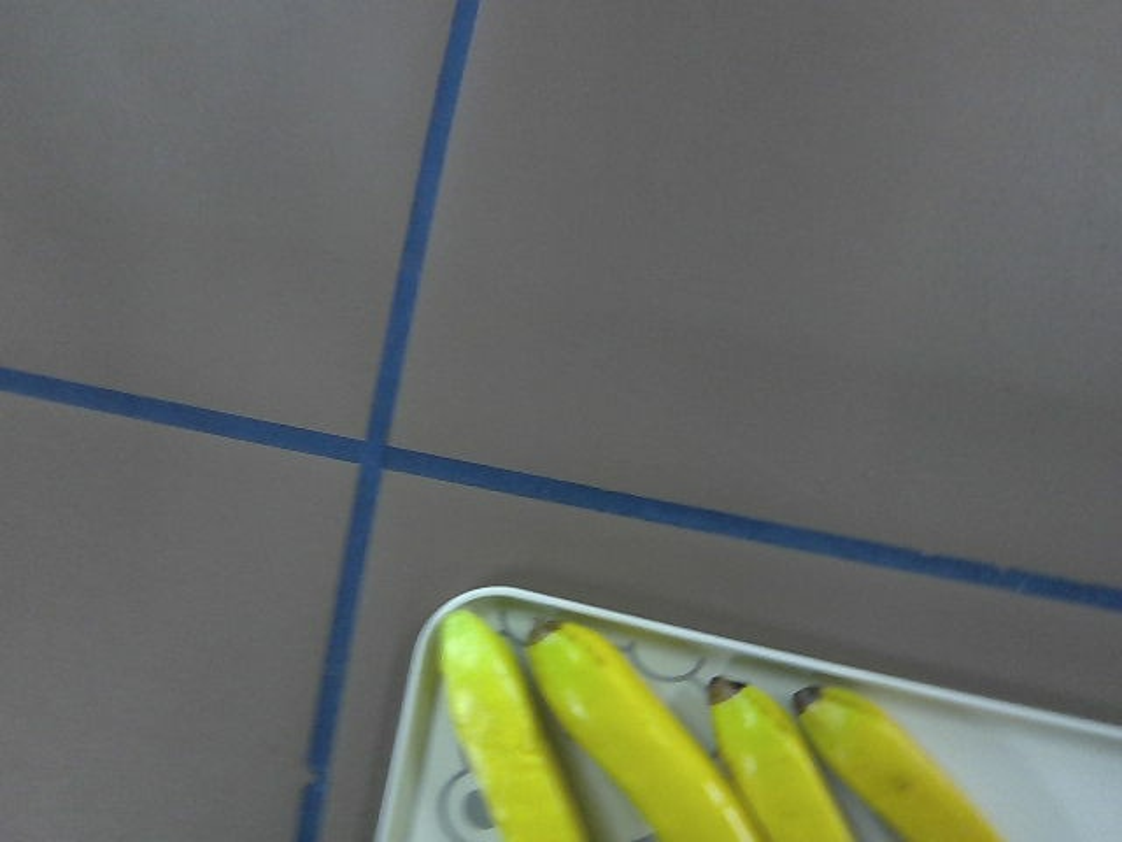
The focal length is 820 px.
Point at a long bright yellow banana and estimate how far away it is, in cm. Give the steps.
Pixel: (512, 758)
Edge pixels: (462, 748), (537, 719)
Apparent size = √((537 − 462)² + (748 − 719)²) = 80 px
True size ≈ 3.0 cm
Distance from the camera = focal length × true size ÷ apparent size = 820 × 3.0 ÷ 80 = 30.8 cm
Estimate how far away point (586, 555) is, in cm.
34.7
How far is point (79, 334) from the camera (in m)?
0.354
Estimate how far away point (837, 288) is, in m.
0.354
